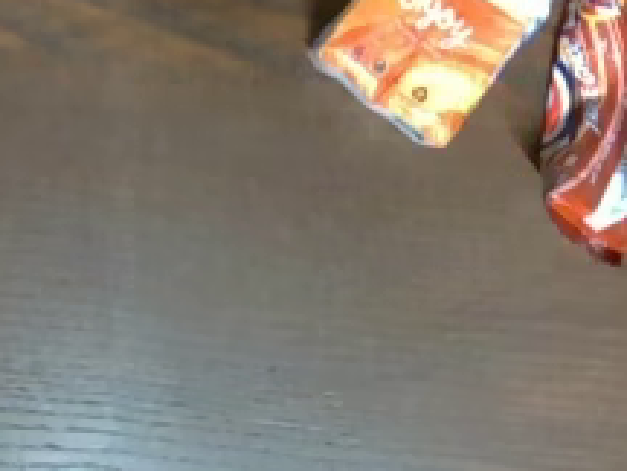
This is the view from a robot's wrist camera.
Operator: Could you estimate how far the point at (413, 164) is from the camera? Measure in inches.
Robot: 12.4 in
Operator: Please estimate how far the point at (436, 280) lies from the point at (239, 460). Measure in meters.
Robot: 0.088 m
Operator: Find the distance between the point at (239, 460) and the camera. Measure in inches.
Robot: 12.5 in
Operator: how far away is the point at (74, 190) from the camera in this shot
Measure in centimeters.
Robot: 30.5 cm
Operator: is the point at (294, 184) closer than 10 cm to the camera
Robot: no
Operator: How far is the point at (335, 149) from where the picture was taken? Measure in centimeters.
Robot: 31.2 cm
